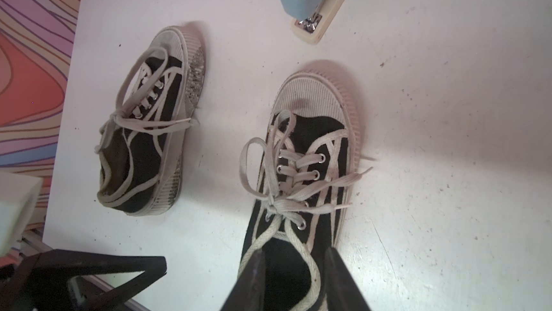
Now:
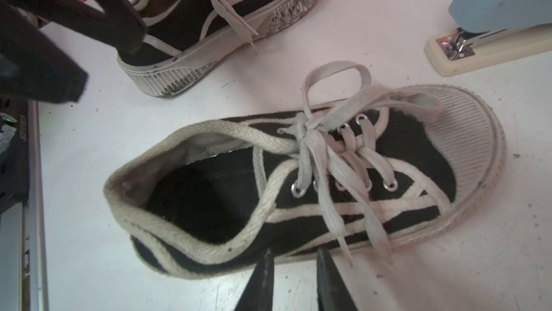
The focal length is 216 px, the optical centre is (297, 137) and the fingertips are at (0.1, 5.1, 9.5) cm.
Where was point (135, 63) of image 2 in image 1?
[139, 207]
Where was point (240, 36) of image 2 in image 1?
[180, 129]
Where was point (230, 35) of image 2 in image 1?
[175, 135]
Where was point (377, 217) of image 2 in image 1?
[333, 178]
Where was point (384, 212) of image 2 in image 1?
[333, 170]
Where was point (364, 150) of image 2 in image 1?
[298, 164]
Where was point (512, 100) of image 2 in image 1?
[361, 27]
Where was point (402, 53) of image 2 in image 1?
[283, 46]
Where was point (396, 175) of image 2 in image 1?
[318, 152]
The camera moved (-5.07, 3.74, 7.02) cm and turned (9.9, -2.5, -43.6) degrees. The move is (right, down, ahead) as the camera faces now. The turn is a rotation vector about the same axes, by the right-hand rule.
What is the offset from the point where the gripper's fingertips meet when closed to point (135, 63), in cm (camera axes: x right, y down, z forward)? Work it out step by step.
Same point in image 1: (139, 207)
Lens distortion: small, but non-square pixels can throw off triangulation
Estimated depth ≈ 21.5 cm
Right of the camera ≈ -16.1 cm
Down from the camera ≈ -6.9 cm
From the fingertips = (right, down, depth) − fingertips = (-16.1, -6.9, 21.5) − (0.1, 5.1, 9.5) = (-16.2, -12.0, 12.0) cm
Would the fingertips close on that exact spot? no
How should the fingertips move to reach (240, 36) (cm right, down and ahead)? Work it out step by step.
Same point in image 1: (180, 129)
Lens distortion: small, but non-square pixels can throw off triangulation
Estimated depth ≈ 23.2 cm
Right of the camera ≈ -6.1 cm
Down from the camera ≈ -10.1 cm
From the fingertips = (right, down, depth) − fingertips = (-6.1, -10.1, 23.2) − (0.1, 5.1, 9.5) = (-6.2, -15.2, 13.7) cm
Would the fingertips close on that exact spot? no
